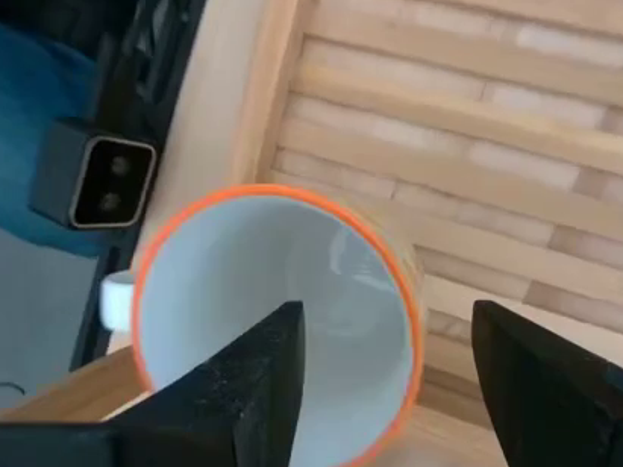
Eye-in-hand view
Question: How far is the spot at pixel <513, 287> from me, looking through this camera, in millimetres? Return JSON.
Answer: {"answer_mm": 215}

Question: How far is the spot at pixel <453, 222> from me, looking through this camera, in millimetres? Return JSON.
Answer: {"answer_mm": 221}

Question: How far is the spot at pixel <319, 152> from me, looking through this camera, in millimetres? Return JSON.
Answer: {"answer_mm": 238}

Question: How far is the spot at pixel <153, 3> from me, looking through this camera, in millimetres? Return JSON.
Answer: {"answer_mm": 257}

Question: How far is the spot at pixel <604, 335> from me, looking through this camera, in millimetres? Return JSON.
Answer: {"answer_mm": 206}

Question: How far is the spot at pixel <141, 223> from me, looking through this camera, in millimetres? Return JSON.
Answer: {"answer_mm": 268}

